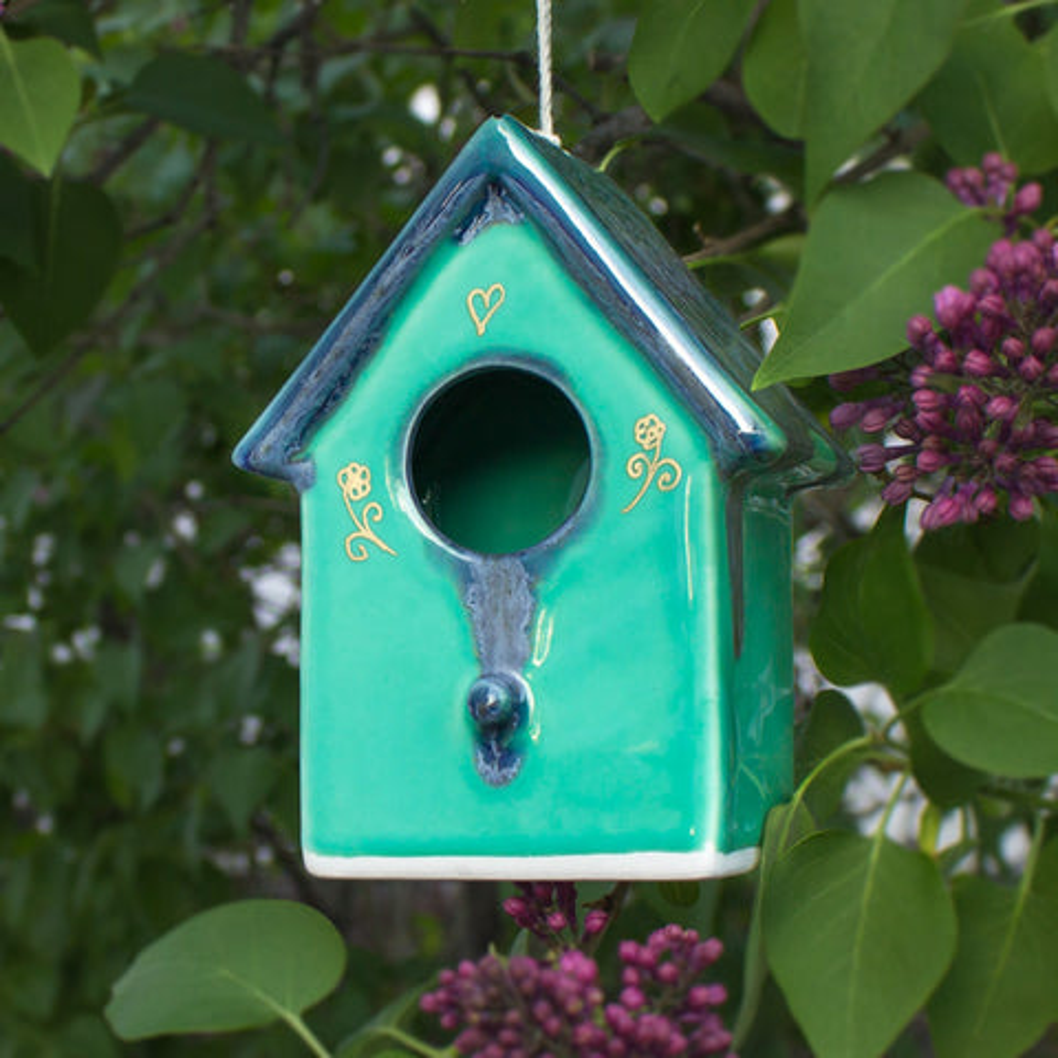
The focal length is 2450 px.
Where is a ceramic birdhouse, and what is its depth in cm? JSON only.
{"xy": [541, 547], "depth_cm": 57.3}
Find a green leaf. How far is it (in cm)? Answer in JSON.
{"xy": [754, 946], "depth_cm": 61.9}
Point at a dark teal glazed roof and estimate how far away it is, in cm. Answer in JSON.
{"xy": [600, 272], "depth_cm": 57.3}
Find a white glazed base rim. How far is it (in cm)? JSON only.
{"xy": [534, 865], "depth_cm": 56.3}
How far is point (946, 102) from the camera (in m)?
0.60
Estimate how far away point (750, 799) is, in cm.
57.3
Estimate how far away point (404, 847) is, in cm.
58.2
